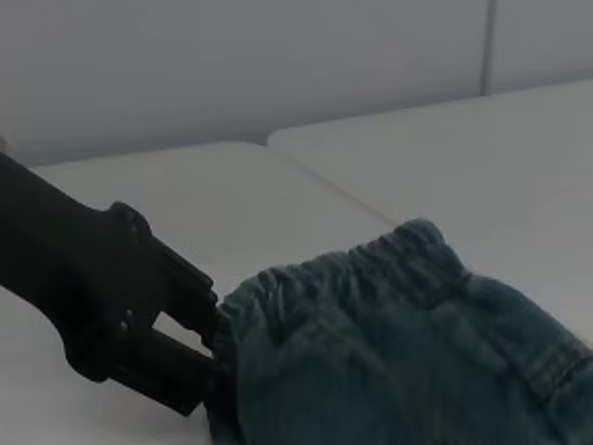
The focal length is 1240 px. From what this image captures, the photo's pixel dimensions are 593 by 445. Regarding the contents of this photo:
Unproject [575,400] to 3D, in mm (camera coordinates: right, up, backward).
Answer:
(106, -69, -486)

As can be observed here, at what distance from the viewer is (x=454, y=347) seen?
528mm

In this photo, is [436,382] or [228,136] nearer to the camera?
[436,382]

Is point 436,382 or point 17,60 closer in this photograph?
point 436,382

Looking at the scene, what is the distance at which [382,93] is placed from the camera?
863 mm

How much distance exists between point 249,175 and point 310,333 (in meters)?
0.258

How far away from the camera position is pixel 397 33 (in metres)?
0.849

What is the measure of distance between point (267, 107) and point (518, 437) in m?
0.399

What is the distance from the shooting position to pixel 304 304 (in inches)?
21.48

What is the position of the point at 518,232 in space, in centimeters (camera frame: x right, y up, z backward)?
(11.7, -0.6, -67.7)

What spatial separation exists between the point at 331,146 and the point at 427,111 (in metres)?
0.099

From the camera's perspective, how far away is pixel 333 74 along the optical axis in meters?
0.841

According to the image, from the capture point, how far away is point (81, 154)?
0.784 m

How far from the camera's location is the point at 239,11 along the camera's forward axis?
792mm

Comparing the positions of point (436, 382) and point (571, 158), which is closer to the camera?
point (436, 382)

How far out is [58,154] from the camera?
2.550 feet

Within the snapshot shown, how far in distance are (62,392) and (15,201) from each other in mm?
125

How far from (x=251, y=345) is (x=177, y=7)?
0.319 meters

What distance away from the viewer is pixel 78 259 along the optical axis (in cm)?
44.0

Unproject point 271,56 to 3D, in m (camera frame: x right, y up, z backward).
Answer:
(-0.016, 0.108, -0.815)

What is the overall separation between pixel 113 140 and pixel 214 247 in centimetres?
15.5
